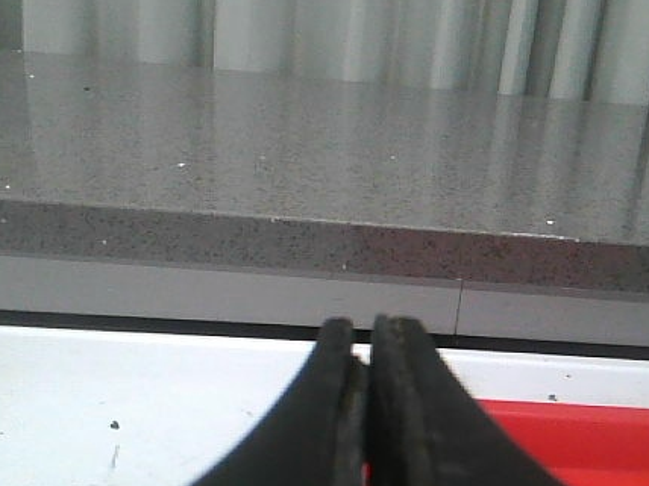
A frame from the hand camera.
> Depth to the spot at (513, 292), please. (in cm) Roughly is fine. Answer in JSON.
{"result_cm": 55}
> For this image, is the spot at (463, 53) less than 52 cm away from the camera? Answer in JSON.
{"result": false}
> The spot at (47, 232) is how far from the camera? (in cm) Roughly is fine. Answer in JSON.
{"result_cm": 53}
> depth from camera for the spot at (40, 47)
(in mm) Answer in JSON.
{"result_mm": 1127}
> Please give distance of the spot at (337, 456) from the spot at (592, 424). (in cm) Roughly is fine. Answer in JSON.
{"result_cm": 39}
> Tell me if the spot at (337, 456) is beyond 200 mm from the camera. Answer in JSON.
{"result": false}
